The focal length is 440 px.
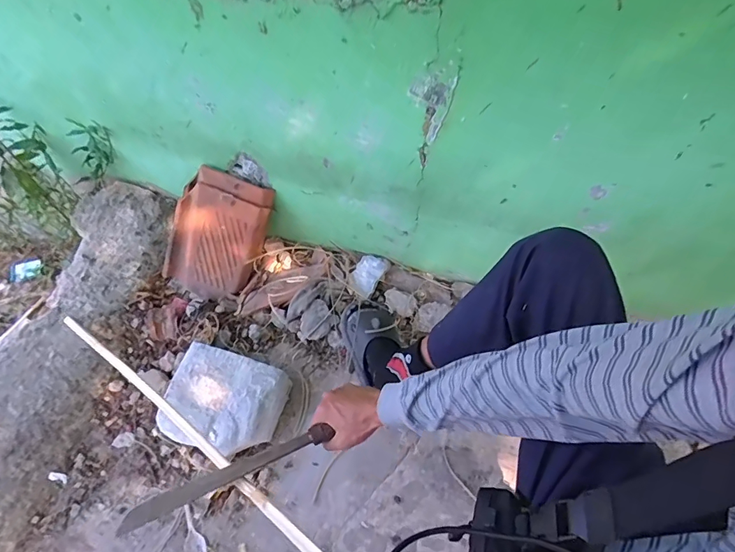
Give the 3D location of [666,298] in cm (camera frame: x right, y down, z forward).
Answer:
(61.0, 4.7, 89.2)

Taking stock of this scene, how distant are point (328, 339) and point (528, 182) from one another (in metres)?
0.58

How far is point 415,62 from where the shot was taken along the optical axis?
68.3 cm

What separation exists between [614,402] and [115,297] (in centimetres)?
111.7

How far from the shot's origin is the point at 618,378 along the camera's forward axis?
0.37 metres

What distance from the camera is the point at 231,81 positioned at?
82.3 cm

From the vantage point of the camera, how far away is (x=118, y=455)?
95.4 cm

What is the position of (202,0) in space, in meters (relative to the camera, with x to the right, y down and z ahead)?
(-0.268, -0.445, 0.710)

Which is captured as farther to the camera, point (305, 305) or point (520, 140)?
point (305, 305)

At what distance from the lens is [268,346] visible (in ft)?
3.56

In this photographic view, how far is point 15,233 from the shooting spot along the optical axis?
67.57 inches

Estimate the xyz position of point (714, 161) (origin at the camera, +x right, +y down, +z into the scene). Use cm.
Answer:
(53.4, -17.6, 67.2)

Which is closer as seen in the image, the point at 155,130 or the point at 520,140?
the point at 520,140

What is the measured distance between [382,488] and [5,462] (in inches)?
30.37

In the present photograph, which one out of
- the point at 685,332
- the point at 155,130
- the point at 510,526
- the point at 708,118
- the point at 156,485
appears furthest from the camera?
the point at 155,130

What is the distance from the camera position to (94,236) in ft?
3.81

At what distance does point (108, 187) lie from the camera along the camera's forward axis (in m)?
1.19

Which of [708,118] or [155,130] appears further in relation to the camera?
[155,130]

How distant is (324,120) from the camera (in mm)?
831

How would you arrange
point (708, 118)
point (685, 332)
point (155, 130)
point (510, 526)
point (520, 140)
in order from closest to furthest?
1. point (685, 332)
2. point (510, 526)
3. point (708, 118)
4. point (520, 140)
5. point (155, 130)

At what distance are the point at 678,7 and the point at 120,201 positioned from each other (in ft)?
4.01

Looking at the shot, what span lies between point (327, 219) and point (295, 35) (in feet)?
1.47

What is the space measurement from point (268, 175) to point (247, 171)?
5.4 centimetres
